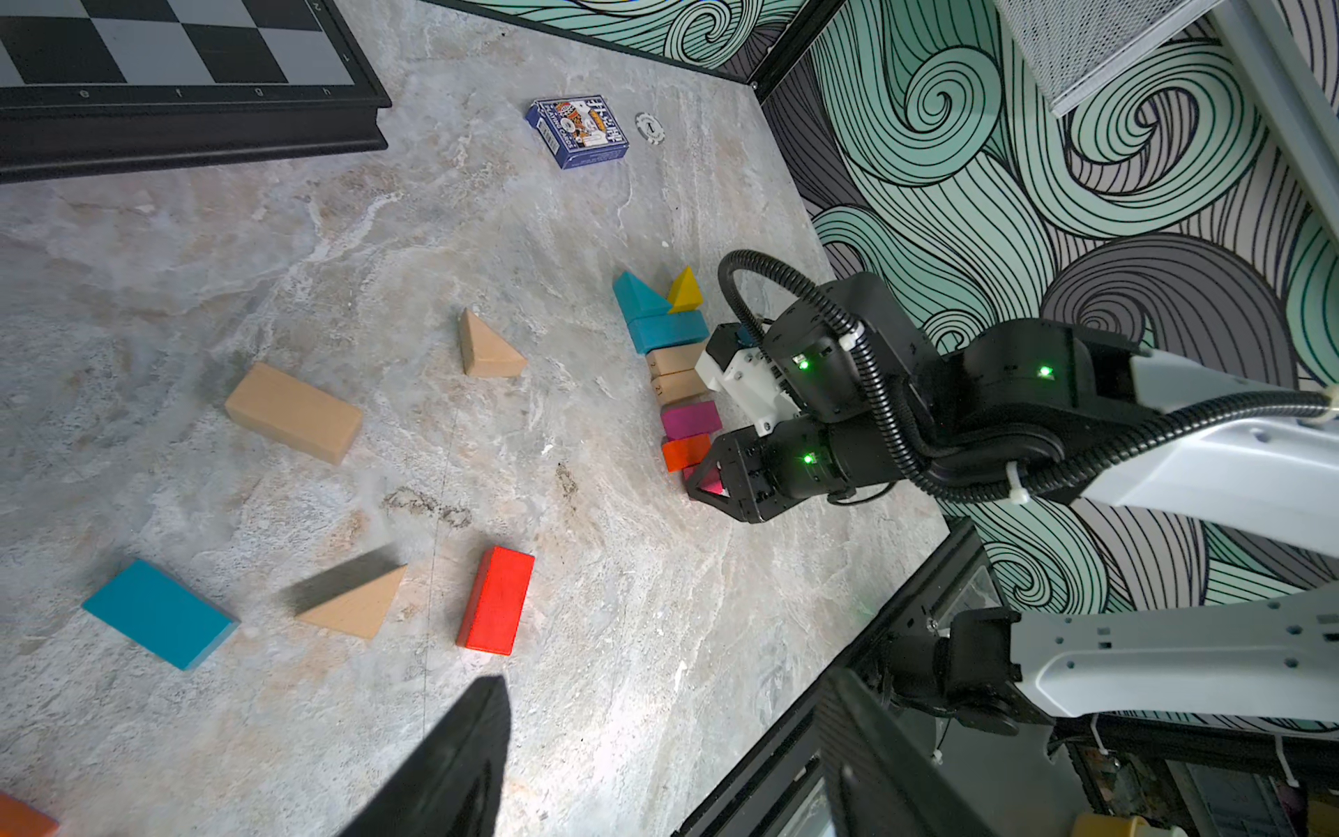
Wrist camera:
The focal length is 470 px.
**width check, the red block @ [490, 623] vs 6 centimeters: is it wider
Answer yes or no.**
no

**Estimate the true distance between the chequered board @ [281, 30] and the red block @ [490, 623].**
around 39.4 centimeters

